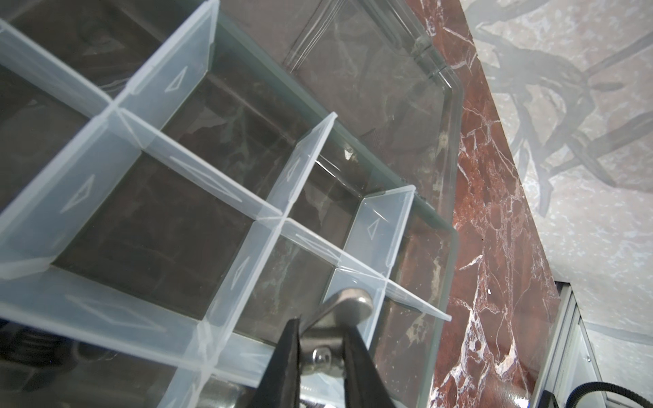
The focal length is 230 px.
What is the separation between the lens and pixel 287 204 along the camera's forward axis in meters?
0.110

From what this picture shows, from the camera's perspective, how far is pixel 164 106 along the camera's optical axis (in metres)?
0.117

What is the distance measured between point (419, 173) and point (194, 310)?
0.771 ft

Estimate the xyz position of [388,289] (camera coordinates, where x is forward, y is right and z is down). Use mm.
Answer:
(148, 41, 52)

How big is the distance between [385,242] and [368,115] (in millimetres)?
126

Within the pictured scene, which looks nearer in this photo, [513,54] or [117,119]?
[117,119]

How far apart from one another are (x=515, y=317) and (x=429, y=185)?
0.248 meters

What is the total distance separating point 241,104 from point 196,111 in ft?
0.093

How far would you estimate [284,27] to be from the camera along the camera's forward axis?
0.606ft

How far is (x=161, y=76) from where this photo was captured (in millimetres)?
97

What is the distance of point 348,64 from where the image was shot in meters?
0.216

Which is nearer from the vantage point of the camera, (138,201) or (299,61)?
(138,201)

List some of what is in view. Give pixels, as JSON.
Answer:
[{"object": "translucent divider", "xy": [284, 192]}]

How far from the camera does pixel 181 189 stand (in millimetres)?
136

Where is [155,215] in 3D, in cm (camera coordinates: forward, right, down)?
(12.8, -9.5, 0.7)

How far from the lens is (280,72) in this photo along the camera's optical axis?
0.128 meters

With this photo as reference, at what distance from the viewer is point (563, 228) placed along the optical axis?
428 millimetres

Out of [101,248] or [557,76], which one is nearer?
[101,248]
